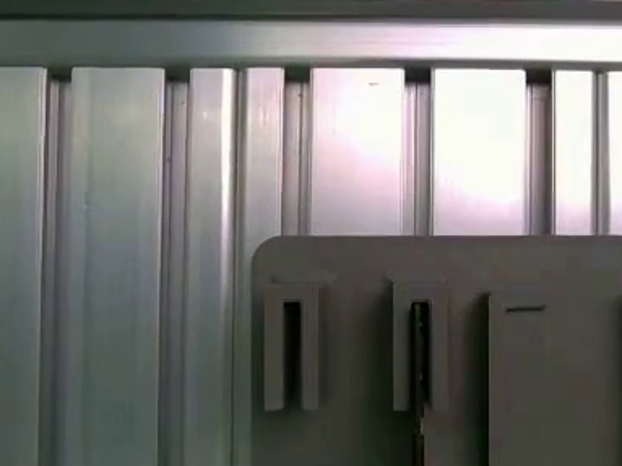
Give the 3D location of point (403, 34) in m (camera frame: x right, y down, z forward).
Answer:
(0.031, -0.065, 0.210)

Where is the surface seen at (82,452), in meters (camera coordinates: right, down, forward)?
(-0.074, 0.071, 0.215)

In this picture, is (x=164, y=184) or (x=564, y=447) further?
(x=164, y=184)

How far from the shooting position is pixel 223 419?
0.21m

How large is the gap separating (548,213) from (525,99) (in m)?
0.04

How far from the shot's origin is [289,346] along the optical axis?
0.607 feet

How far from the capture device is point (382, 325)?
0.20 metres

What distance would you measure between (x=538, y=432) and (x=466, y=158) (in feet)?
0.29

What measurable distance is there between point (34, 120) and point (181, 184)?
0.172ft

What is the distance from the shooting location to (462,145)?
8.12 inches

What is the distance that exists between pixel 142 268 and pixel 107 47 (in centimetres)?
7.4

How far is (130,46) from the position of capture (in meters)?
0.22

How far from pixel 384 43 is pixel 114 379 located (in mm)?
140

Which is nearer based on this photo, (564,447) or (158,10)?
(564,447)

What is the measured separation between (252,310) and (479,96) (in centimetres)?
10.1

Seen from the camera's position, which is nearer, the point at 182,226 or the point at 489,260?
the point at 489,260

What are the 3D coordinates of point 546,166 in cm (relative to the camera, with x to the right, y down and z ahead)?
(7.7, -2.2, 20.4)

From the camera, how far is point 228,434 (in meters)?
0.21

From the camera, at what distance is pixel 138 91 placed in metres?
0.22

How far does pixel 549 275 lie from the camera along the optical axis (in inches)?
7.64

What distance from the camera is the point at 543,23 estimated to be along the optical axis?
205 mm
